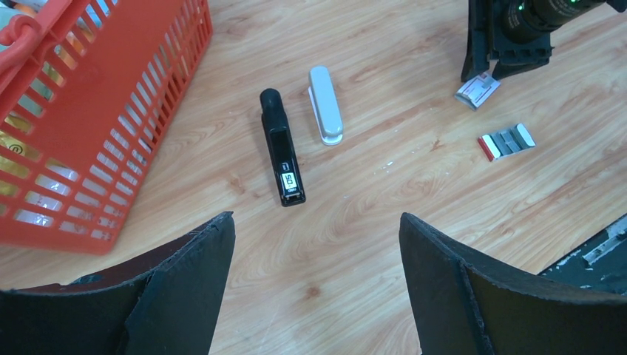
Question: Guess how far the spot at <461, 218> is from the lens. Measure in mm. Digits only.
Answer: 410

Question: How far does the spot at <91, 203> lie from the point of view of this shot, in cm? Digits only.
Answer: 32.5

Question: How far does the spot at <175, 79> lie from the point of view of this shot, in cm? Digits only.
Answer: 43.9

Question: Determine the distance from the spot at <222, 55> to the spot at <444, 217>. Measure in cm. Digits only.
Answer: 41.8

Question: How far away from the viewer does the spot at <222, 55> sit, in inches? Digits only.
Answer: 20.3

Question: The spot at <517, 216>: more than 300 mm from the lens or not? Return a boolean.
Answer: True

